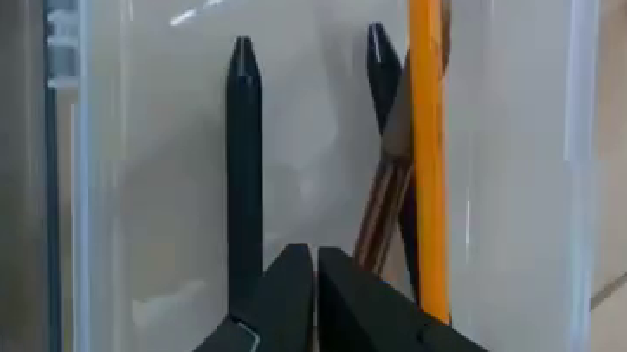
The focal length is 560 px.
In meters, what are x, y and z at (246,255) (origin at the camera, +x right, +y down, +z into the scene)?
(-0.020, 0.023, 0.160)

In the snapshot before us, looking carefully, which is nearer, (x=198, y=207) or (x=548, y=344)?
(x=198, y=207)

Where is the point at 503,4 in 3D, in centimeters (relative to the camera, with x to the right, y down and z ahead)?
(6.1, -5.6, 18.8)

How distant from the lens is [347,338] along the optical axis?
3.19 inches

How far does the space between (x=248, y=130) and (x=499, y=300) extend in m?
0.11

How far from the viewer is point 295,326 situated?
0.238 ft

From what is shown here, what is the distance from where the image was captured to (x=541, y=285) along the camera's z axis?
204 mm

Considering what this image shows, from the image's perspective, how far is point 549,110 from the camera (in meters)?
0.20

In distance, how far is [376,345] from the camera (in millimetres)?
69

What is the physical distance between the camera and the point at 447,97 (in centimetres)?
18.5

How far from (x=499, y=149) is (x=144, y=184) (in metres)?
0.12

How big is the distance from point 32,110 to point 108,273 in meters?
0.05

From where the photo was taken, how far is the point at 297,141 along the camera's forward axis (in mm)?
170

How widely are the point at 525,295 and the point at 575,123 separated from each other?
6.2cm

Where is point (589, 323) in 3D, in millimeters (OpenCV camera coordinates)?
(100, 54, 214)

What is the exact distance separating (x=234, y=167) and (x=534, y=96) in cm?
10.6

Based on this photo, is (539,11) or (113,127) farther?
(539,11)

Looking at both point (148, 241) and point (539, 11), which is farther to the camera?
point (539, 11)

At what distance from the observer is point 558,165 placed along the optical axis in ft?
0.66

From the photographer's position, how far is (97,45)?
14.9cm

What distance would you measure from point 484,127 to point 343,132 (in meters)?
0.05
